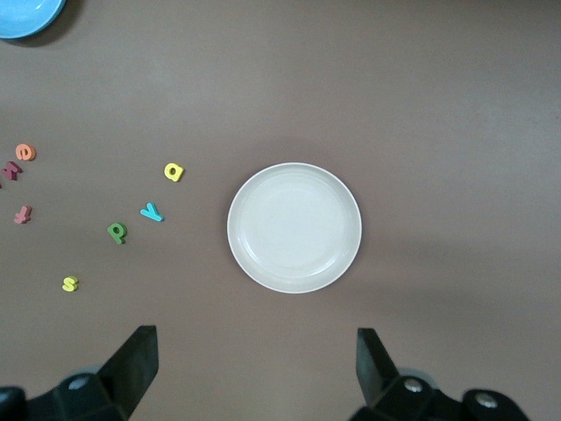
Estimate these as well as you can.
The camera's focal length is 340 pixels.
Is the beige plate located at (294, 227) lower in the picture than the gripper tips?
no

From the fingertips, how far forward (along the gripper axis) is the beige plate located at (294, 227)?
36 cm

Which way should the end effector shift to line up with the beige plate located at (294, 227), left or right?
right

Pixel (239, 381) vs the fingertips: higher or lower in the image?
lower

